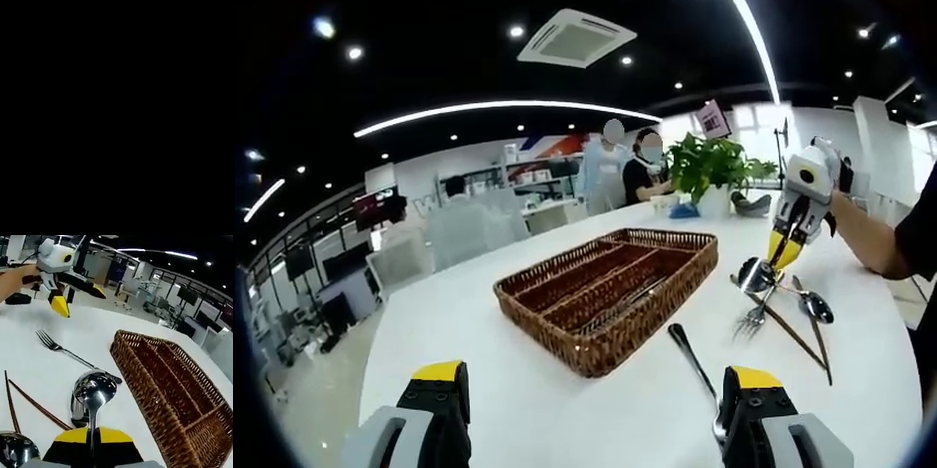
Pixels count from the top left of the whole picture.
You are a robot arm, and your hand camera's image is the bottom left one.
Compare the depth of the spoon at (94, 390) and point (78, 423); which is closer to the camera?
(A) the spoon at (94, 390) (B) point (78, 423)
A
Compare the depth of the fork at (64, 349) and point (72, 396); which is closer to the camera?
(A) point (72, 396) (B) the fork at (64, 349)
A
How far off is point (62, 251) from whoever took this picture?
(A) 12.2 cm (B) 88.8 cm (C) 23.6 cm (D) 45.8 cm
C
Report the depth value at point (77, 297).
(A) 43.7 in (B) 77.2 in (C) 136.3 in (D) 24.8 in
C
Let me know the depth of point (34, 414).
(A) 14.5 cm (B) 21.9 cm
A
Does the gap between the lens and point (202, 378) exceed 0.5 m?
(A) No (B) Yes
A
